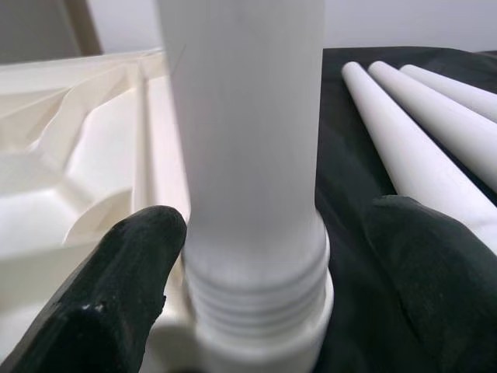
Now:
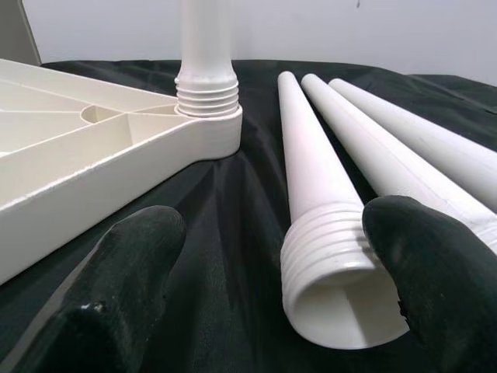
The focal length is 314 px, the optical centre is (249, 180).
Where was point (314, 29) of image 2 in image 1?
[375, 13]
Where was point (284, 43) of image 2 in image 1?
[343, 29]
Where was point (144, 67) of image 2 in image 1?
hidden
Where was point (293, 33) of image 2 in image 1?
[354, 19]
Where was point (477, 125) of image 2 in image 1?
out of view
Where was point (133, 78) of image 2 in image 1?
hidden
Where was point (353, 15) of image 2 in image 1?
out of view
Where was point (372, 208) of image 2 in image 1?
on the gripper
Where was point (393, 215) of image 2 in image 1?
on the gripper
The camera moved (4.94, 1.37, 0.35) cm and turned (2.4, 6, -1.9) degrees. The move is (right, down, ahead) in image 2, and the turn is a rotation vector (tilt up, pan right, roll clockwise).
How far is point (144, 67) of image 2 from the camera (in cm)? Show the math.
In image 1: hidden, so can't triangulate
Depth ≈ 50.4 cm
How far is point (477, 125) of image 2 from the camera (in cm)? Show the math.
In image 1: out of view, so can't triangulate
Depth ≈ 34.0 cm
